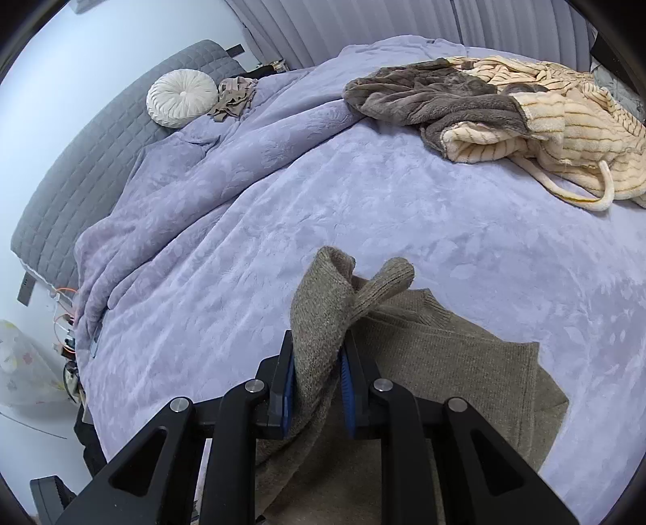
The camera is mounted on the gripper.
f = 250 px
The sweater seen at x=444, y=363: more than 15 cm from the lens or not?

Yes

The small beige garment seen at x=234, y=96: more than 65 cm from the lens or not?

Yes

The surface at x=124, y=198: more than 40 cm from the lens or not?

Yes

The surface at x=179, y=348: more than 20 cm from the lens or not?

Yes

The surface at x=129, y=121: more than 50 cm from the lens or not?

Yes

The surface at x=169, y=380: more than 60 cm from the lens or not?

No

